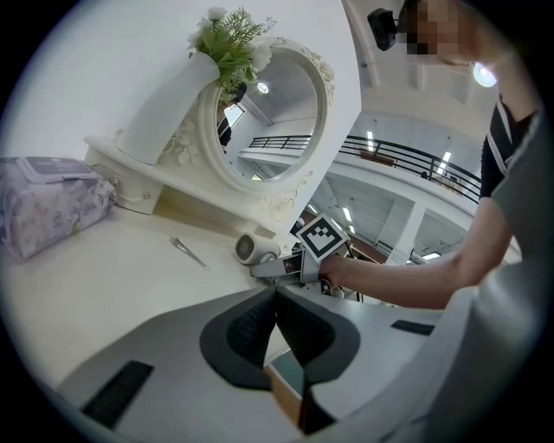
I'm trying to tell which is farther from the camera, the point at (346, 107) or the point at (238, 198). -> Probably the point at (346, 107).
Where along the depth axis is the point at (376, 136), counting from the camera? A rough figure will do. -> The point at (376, 136) sits about 3.30 m away.
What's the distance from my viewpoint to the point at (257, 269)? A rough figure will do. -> I'd estimate 0.25 m.
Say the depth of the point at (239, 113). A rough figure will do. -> The depth is 4.52 m.
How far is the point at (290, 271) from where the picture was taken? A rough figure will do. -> About 0.23 m from the camera.
